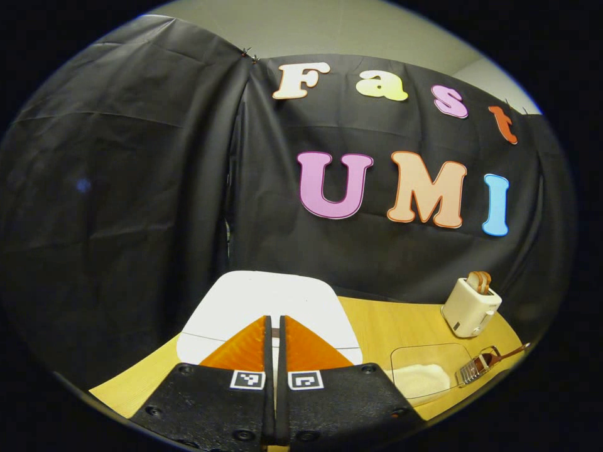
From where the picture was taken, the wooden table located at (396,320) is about 53.3 cm away.
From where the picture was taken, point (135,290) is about 41.3 cm away.
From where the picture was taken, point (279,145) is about 80.3 cm away.
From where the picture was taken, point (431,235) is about 66.6 cm away.
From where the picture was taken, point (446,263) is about 66.7 cm away.
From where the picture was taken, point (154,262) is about 49.2 cm away.
